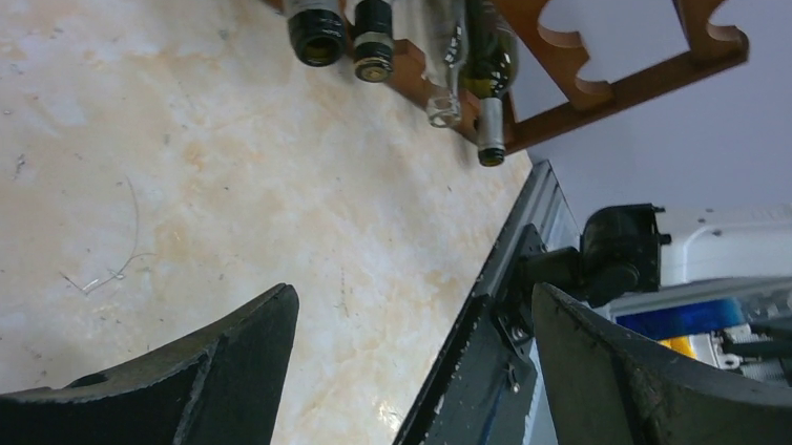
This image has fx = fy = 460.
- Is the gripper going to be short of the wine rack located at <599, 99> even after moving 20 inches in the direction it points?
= no
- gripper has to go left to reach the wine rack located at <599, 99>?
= no
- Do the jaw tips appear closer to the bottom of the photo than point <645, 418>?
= no
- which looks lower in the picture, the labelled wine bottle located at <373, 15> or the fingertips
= the fingertips
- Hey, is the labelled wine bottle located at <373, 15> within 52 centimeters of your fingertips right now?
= yes
